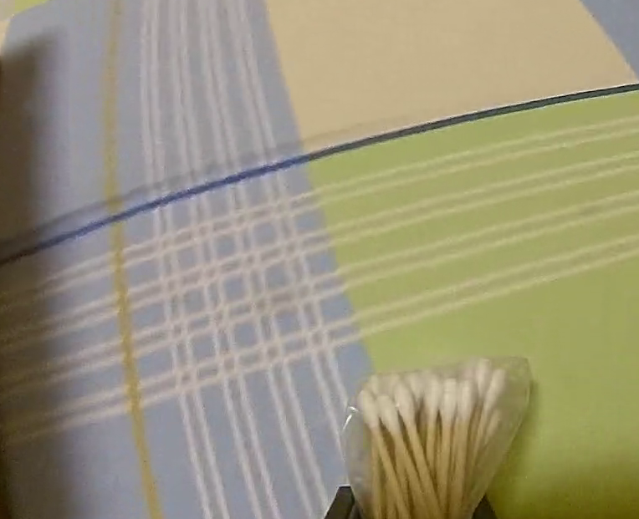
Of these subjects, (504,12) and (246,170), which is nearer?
(246,170)

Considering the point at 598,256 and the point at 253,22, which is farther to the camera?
the point at 253,22

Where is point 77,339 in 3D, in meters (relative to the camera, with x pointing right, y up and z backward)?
(-0.085, -0.025, -0.203)

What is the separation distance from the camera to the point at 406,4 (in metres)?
0.27

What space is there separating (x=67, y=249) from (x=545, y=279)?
0.566ft

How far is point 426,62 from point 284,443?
0.541 feet

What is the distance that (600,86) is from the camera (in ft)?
0.78

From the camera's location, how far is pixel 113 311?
0.21 m

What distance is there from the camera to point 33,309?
21.2 centimetres

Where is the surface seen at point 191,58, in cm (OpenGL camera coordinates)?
(-5.9, 9.1, -26.8)

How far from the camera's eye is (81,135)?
0.828ft

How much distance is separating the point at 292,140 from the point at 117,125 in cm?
7.9

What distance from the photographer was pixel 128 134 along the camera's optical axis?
24.8 centimetres

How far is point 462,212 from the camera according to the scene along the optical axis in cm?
21.1

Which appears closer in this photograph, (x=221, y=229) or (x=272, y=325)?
(x=272, y=325)

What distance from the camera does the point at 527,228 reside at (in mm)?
205

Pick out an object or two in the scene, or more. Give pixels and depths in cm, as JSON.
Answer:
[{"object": "swab bag", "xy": [430, 455], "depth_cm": 14.0}]

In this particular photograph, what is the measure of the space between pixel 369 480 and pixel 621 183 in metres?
0.15
